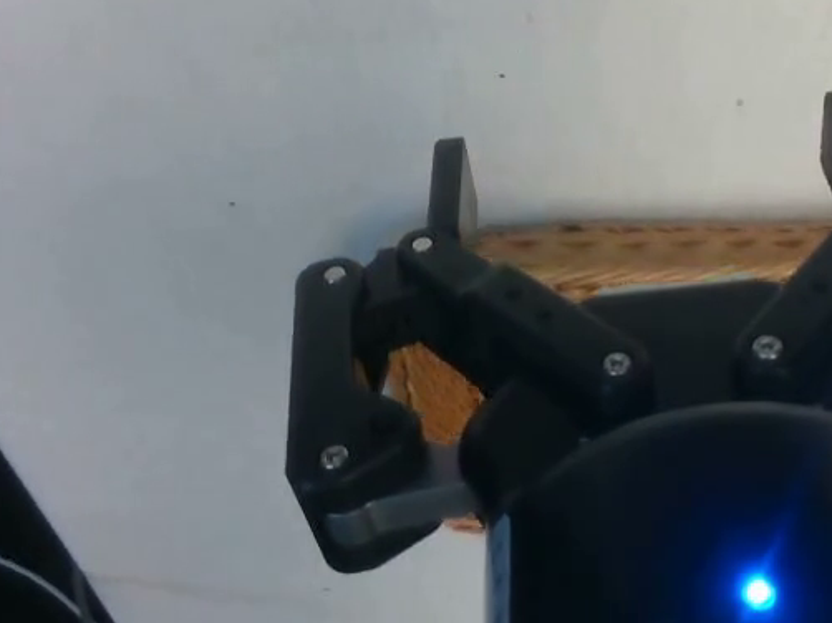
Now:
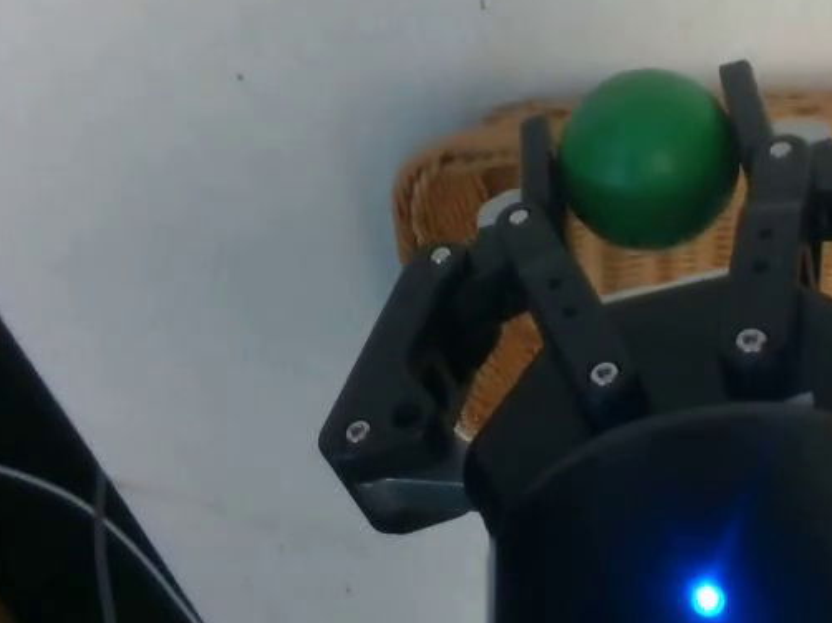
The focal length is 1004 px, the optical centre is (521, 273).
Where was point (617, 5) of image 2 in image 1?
[580, 152]
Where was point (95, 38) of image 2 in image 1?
[97, 171]
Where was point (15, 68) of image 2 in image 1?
[15, 195]
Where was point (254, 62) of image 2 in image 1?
[248, 192]
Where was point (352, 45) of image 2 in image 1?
[341, 179]
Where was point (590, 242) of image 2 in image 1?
hidden
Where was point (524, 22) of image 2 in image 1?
[498, 163]
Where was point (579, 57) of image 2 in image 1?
[545, 191]
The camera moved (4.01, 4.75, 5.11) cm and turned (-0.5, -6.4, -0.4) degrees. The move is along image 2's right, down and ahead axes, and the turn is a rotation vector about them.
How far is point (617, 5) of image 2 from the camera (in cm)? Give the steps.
Same point in image 1: (580, 152)
Lens distortion: small
Corrected for the turn = (580, 152) rotated by (0.5, 6.4, 0.4) degrees = (695, 142)
Shift in y = 142 - 5 = 137 px
Pixels from centre = 142 - 273 = -131 px
Depth = (focal length * move down - pixels from centre * move ahead) / shift = (1004 * 4.75 - (-131) * 5.11) / 137 = (4769 - (-669.41)) / 137 = 5438.41 / 137 = 39.7 cm
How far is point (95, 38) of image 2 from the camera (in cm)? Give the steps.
Same point in image 1: (97, 171)
Lens distortion: small
Corrected for the turn = (97, 171) rotated by (0.5, 6.4, 0.4) degrees = (224, 164)
Shift in x = 224 - 95 = 129 px
Pixels from centre = 224 - 521 = -297 px
Depth = (focal length * move right - pixels from centre * move ahead) / shift = (1004 * 4.01 - (-297) * 5.11) / 129 = (4026.04 - (-1517.67)) / 129 = 5543.71 / 129 = 43.0 cm
